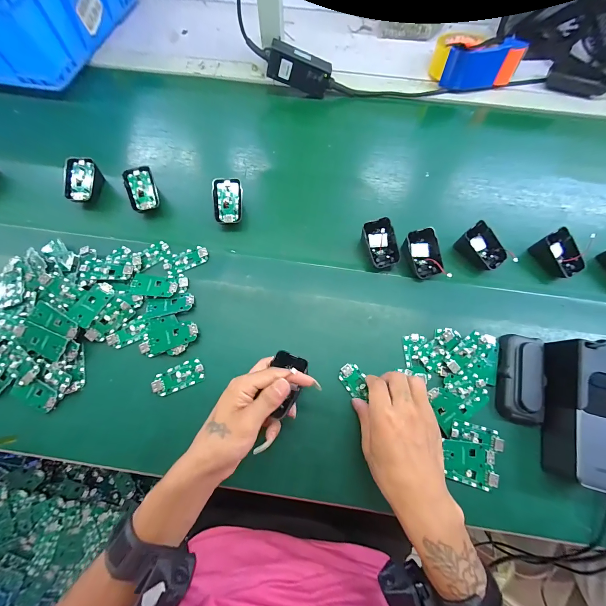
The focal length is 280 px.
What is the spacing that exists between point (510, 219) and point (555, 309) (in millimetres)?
162

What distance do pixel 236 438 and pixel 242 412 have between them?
2.3 cm

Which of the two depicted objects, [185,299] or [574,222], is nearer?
[185,299]

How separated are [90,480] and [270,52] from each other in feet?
3.126

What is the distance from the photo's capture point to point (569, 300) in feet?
1.303

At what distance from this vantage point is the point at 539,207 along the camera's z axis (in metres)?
0.468

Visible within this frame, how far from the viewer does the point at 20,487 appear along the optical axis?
59.9 centimetres

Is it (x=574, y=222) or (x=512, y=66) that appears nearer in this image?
(x=574, y=222)

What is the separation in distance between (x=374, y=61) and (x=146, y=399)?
78.4 cm

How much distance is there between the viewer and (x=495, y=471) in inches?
12.92

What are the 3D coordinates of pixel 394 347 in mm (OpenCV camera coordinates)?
(122, 60, 372)

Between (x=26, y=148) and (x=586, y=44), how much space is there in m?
1.212

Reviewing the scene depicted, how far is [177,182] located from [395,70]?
50.9 centimetres

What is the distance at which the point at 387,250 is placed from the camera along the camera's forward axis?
41.4 centimetres

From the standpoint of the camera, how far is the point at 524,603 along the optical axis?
556 mm

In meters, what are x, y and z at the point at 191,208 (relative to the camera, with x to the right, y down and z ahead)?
(-0.188, -0.159, 0.470)

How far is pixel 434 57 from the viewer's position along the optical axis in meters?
0.570

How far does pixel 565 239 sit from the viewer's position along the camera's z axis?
41.1cm

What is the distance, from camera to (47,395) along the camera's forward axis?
349mm

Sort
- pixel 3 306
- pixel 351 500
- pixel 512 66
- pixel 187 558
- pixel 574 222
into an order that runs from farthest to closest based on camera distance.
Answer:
pixel 512 66 > pixel 574 222 > pixel 3 306 > pixel 351 500 > pixel 187 558

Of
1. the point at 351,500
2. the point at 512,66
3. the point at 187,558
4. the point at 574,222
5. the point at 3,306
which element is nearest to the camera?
the point at 187,558

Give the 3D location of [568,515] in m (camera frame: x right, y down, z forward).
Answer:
(0.305, 0.244, 0.320)
